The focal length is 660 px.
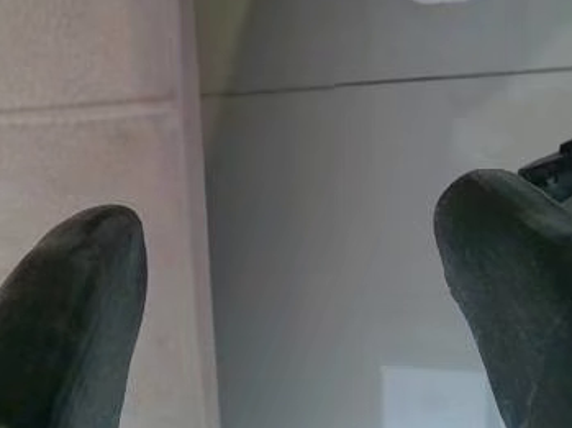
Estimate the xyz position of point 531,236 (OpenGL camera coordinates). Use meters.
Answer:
(0.029, -0.003, -0.080)

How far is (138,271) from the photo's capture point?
96 millimetres

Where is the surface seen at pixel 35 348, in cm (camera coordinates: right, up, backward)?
(-2.4, -1.3, -6.2)

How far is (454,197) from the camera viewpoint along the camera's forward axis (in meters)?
0.10

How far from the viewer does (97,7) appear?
0.773 feet

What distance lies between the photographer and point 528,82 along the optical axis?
58.3 centimetres

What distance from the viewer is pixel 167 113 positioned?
0.824 ft

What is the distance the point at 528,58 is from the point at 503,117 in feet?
0.18

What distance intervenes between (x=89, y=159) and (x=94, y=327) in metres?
0.20

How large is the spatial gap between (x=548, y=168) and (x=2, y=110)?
23.8 centimetres

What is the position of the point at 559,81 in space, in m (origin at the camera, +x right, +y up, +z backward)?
(0.235, 0.115, -0.576)

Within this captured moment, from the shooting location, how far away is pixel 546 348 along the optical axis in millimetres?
73

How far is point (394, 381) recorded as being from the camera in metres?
0.64

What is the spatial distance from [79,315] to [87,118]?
195mm

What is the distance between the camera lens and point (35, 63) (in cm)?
24.4

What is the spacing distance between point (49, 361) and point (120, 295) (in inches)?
0.88

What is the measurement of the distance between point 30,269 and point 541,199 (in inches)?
2.53

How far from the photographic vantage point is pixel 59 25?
0.783 feet
